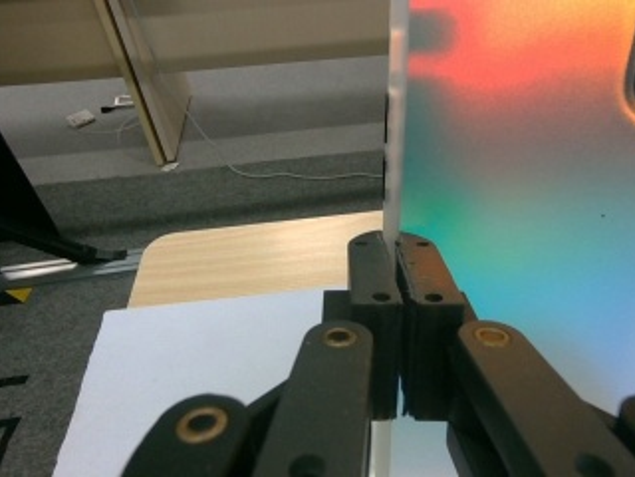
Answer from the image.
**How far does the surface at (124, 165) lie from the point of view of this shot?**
62.1 inches

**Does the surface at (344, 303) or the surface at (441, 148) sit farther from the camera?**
The surface at (441, 148)

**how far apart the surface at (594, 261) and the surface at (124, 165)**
64.9 inches

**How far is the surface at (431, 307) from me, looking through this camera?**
3.0 inches

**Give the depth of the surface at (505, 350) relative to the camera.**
2.6 inches

